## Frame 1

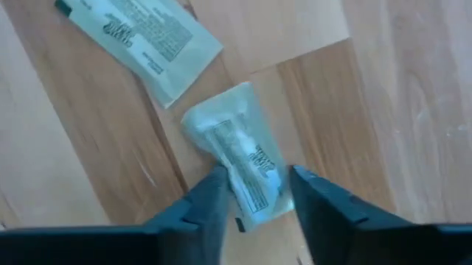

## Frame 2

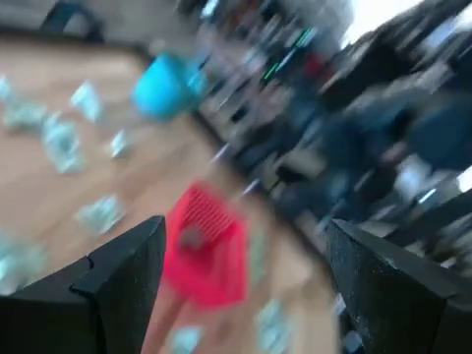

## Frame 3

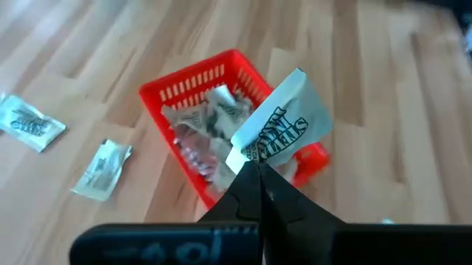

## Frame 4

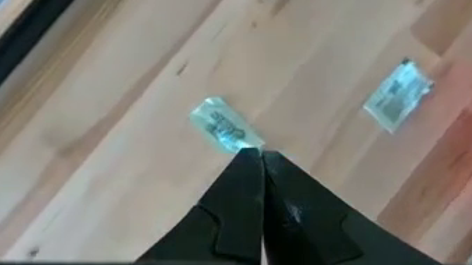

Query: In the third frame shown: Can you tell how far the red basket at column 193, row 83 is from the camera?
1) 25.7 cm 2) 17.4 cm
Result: 1)
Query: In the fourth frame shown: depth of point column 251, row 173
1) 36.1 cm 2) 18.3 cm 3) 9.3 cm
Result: 3)
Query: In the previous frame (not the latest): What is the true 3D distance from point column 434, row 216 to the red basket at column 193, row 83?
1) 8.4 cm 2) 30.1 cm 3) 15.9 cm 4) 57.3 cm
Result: 2)
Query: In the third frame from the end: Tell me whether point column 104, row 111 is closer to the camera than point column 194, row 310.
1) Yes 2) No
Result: 2)
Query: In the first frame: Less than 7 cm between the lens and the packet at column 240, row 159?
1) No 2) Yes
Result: 1)
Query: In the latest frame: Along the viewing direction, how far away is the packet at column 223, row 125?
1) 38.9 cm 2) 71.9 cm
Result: 1)
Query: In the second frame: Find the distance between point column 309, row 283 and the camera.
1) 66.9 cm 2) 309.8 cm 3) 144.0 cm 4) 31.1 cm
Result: 1)
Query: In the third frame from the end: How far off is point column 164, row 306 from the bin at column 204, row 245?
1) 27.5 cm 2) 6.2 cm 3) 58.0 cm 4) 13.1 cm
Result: 4)
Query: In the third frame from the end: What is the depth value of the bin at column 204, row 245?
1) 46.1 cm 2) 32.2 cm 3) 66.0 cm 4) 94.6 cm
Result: 1)
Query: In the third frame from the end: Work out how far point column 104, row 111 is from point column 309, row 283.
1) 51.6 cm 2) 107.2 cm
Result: 1)
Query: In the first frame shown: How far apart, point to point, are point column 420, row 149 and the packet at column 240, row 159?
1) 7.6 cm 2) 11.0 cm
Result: 1)
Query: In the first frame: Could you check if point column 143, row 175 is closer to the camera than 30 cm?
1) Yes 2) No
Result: 1)
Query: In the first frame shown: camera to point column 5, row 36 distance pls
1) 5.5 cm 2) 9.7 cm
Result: 2)
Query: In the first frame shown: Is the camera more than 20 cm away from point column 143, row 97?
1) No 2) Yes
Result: 1)
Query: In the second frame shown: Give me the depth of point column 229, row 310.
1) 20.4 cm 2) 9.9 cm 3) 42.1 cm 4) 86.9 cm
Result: 3)
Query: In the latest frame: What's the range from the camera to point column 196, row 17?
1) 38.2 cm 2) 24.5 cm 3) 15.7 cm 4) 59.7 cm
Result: 1)
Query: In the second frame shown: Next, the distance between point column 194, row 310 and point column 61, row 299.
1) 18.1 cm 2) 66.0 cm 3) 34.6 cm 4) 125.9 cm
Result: 3)
